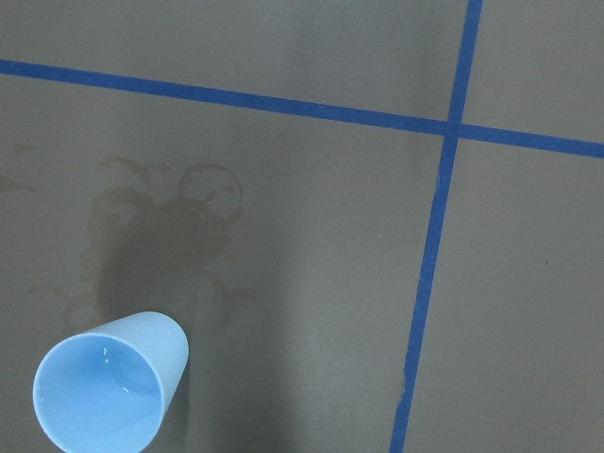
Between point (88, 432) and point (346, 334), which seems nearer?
point (88, 432)

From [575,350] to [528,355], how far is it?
0.04 metres

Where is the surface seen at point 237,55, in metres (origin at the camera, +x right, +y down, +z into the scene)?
(-0.046, -0.120, 0.309)

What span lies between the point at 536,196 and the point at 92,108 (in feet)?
1.07

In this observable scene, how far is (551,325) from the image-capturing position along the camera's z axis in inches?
12.57

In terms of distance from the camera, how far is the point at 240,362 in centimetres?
32.9

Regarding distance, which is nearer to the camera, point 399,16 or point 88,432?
point 88,432

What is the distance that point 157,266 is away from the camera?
0.32m

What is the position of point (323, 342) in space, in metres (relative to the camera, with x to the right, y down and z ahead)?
(0.016, 0.088, 0.325)

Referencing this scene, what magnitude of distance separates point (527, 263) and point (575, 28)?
167mm

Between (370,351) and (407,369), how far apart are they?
31 millimetres

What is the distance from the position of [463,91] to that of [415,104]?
3.5cm

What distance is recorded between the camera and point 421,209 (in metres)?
0.31

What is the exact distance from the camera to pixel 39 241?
32.5cm

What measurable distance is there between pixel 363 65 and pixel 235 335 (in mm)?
218

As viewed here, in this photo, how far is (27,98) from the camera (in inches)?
12.44

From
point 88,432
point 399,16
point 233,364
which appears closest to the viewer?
point 88,432

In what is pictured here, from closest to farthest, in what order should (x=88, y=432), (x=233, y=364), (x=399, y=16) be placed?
(x=88, y=432), (x=399, y=16), (x=233, y=364)

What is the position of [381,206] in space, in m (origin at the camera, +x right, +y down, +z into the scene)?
(0.058, -0.014, 0.315)

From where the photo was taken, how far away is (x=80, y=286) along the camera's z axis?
0.33 metres

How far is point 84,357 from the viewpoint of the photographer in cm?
29.1

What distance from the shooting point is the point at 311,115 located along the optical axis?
31.1 cm
